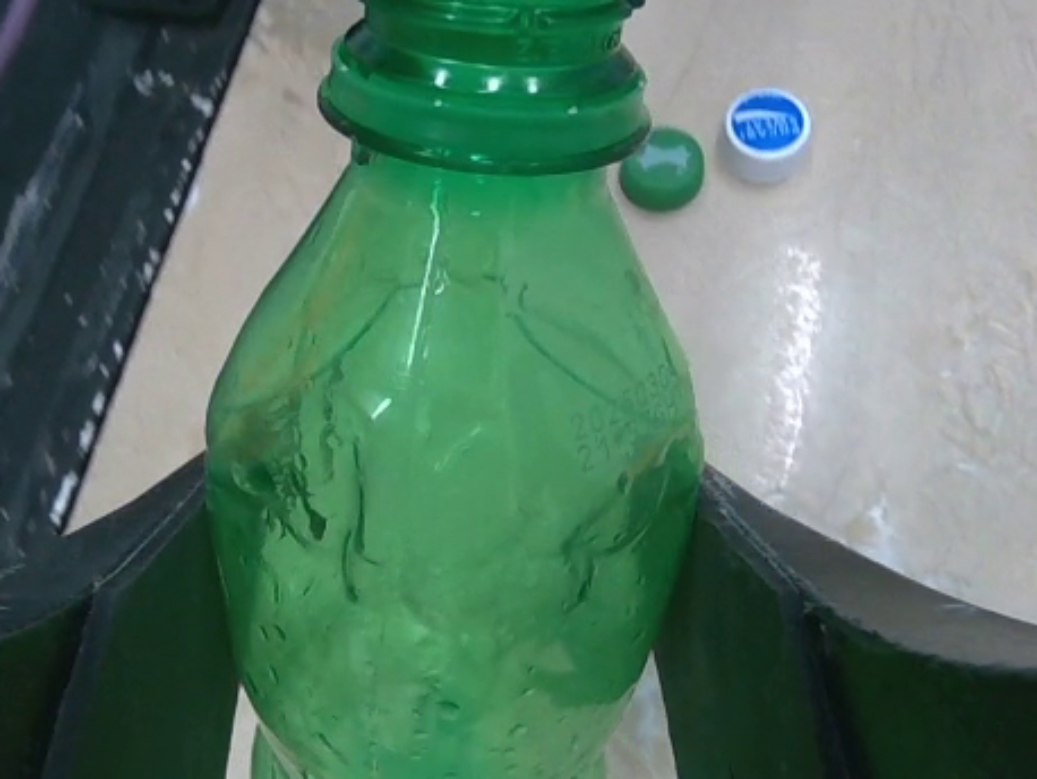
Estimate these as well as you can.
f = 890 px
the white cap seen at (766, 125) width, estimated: 28 mm.
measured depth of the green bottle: 89 mm.
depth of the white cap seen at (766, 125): 311 mm.
